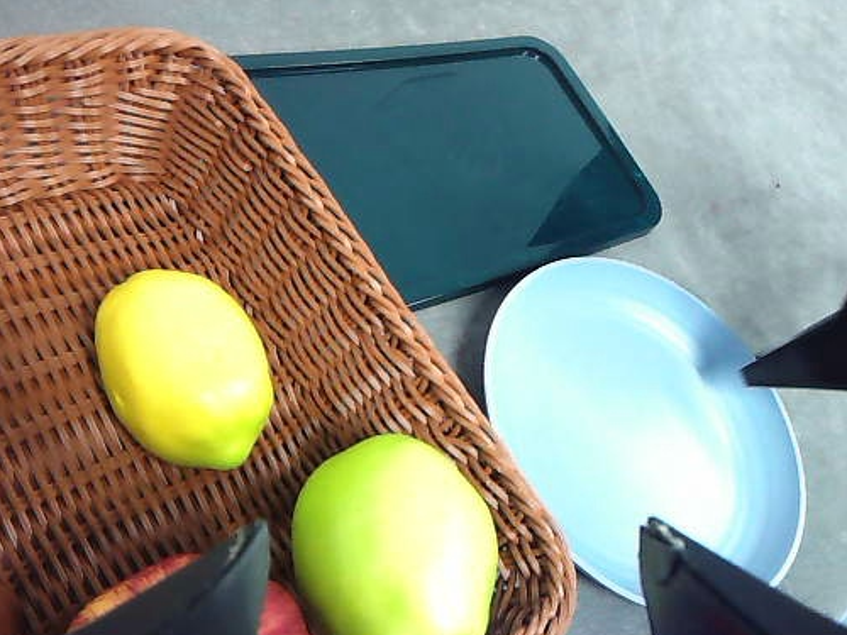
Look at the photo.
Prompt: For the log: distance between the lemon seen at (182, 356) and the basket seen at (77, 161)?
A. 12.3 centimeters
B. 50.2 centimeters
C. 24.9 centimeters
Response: A

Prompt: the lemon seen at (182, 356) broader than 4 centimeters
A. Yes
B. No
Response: A

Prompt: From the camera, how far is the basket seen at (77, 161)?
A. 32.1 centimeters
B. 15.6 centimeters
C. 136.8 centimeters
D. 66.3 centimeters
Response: A

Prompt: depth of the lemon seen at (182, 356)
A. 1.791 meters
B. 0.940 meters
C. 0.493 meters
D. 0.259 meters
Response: D

